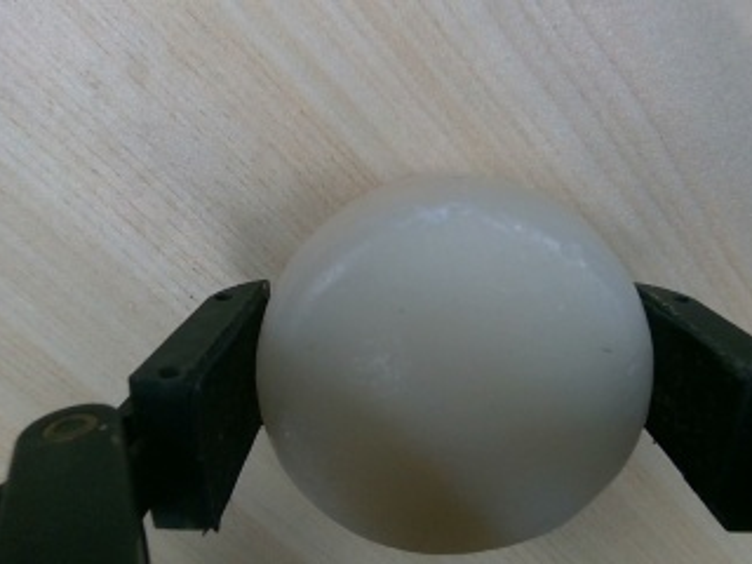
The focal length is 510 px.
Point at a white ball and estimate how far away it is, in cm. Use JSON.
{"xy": [454, 353], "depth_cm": 7.6}
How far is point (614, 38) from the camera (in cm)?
9.8
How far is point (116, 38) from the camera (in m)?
0.095
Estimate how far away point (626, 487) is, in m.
0.130
